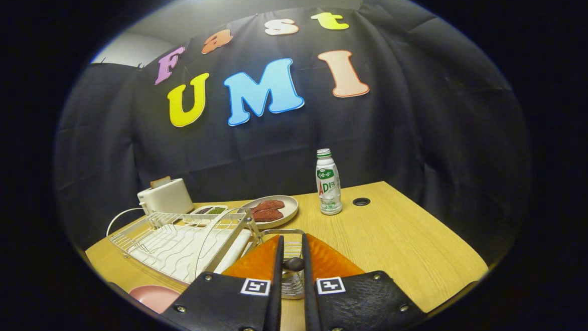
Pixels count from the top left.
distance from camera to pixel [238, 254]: 26.7 cm.
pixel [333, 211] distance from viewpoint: 40.0 cm.
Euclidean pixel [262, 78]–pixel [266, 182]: 50.9 cm.
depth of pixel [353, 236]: 28.6 cm.
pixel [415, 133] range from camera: 56.6 cm.
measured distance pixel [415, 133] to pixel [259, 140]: 67.2 cm.
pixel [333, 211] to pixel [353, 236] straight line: 11.9 cm.
